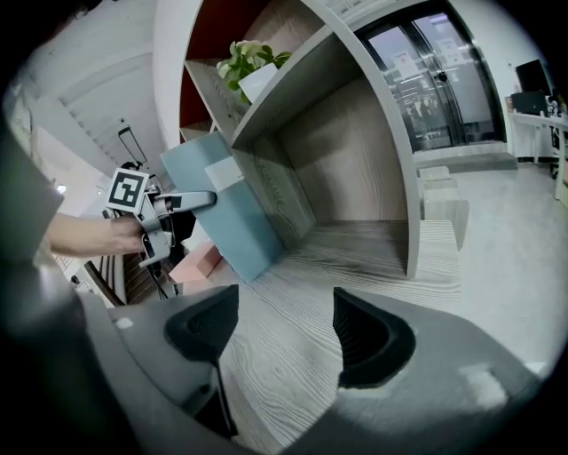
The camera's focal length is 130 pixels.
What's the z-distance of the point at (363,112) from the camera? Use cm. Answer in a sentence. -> I'd estimate 16cm.
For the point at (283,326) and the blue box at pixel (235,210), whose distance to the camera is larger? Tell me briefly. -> The blue box at pixel (235,210), I'd say.
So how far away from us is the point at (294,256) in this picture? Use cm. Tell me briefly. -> About 30cm from the camera.
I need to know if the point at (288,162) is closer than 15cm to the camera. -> No.
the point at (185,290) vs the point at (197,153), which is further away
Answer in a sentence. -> It would be the point at (185,290).
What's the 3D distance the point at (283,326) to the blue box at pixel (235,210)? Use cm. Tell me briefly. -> 22cm
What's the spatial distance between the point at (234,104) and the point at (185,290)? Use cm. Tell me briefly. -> Somewhere around 59cm.
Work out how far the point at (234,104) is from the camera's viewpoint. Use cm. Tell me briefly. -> Approximately 23cm.
